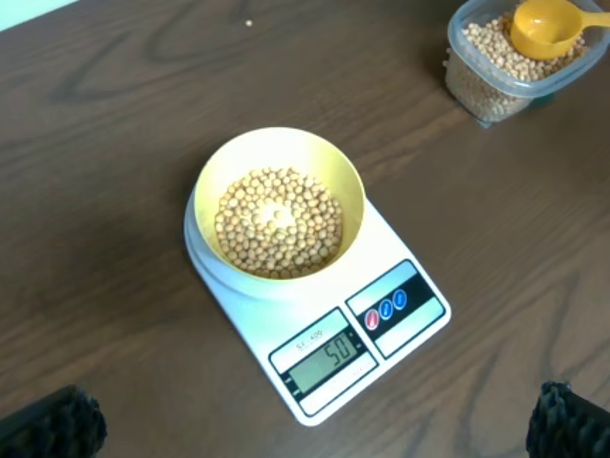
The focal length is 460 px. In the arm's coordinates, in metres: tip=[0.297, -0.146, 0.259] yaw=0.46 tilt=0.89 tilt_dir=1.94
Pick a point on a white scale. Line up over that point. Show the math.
White scale: pixel (331, 337)
Going straight down, the gripper lands at: (278, 450)
Gap right in the picture: about 0.036 m
Gap up in the picture: about 0.080 m
Picture right, in the arm's axes = (cos(yaw), sin(yaw)) = (cos(0.46), sin(0.46)) = (0.896, 0.444)
Picture up, in the arm's axes = (-sin(yaw), cos(yaw)) = (-0.444, 0.896)
Move = gap right * picture right + gap up * picture up = 0.036 * (0.896, 0.444) + 0.080 * (-0.444, 0.896) = (-0.003, 0.088) m
Target = tip + move = (0.297, -0.146) + (-0.003, 0.088) = (0.294, -0.058) m
Distance to move = sqrt((-0.003)^2 + 0.088^2) = 0.088 m
Lined up before the move (within 0.02 m)? 0.088 >= 0.02, so no
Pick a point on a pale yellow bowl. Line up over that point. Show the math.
Pale yellow bowl: pixel (274, 147)
Going straight down, the gripper lands at: (278, 450)
Gap right in the picture: about -0.013 m
Gap up in the picture: about 0.212 m
Picture right, in the arm's axes = (cos(yaw), sin(yaw)) = (cos(0.46), sin(0.46)) = (0.896, 0.444)
Picture up, in the arm's axes = (-sin(yaw), cos(yaw)) = (-0.444, 0.896)
Move = gap right * picture right + gap up * picture up = -0.013 * (0.896, 0.444) + 0.212 * (-0.444, 0.896) = (-0.106, 0.184) m
Target = tip + move = (0.297, -0.146) + (-0.106, 0.184) = (0.191, 0.038) m
Distance to move = sqrt((-0.106)^2 + 0.184^2) = 0.212 m
Lined up before the move (within 0.02 m)? 0.212 >= 0.02, so no
